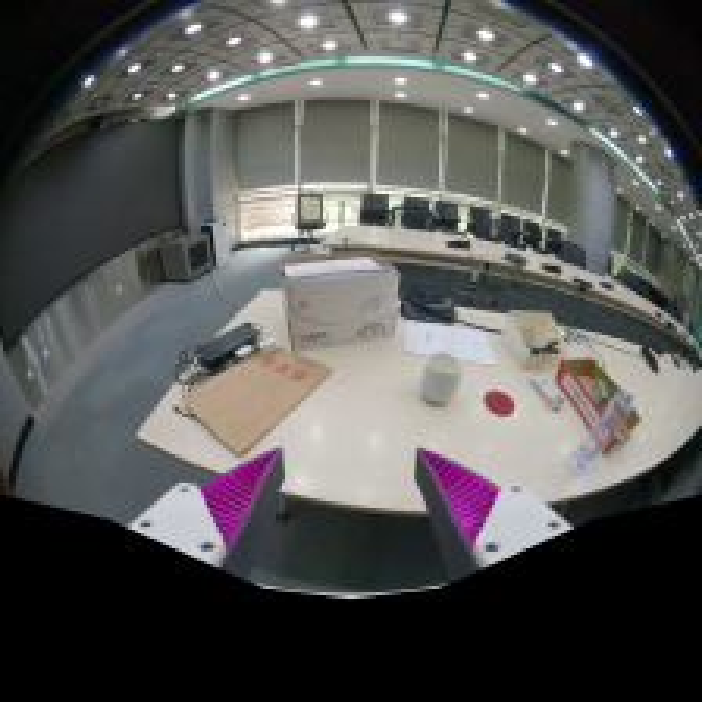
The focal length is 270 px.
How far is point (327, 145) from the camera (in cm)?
404.1
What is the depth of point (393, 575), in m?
0.89
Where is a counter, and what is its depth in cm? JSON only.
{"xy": [377, 424], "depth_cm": 58.3}
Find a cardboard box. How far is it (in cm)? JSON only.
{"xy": [340, 302], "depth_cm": 73.9}
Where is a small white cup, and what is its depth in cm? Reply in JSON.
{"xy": [440, 380], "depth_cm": 58.5}
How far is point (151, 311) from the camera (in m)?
2.71
